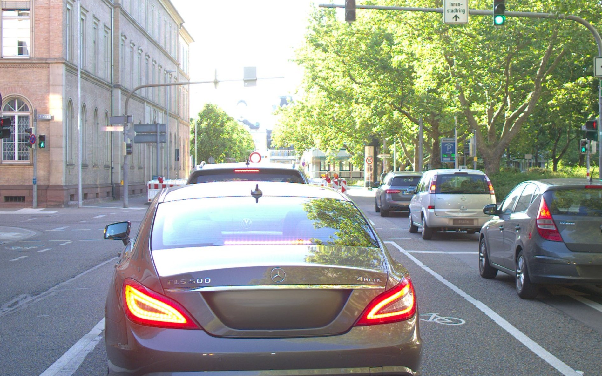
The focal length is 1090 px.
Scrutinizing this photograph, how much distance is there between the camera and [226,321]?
18.5 feet

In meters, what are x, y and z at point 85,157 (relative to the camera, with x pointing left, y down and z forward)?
(9.31, -1.34, 47.00)

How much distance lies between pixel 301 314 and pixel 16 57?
134 feet

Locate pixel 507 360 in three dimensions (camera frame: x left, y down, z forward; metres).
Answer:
(-1.70, 1.41, 8.97)

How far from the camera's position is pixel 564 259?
12.4 meters

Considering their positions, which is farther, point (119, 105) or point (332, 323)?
point (119, 105)

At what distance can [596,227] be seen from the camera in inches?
488

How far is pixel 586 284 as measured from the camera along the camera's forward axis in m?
12.4

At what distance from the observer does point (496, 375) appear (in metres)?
8.28

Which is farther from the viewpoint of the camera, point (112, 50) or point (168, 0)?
point (168, 0)

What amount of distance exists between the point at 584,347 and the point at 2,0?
3866 centimetres

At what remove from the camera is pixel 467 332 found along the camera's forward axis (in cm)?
1050

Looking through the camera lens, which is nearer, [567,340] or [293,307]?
[293,307]

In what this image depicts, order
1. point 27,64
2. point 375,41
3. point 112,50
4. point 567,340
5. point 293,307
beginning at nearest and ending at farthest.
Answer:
point 293,307 < point 567,340 < point 27,64 < point 112,50 < point 375,41

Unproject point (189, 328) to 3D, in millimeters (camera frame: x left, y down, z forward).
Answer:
(574, 720, 5601)

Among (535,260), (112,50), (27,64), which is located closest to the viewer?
(535,260)

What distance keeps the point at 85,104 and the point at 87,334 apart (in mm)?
37674

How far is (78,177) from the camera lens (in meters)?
45.7

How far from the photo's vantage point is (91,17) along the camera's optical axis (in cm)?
4861

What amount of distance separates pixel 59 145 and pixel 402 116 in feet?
102

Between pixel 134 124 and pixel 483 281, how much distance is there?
4569cm

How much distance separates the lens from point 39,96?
145 feet

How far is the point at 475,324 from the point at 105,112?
43.4 meters
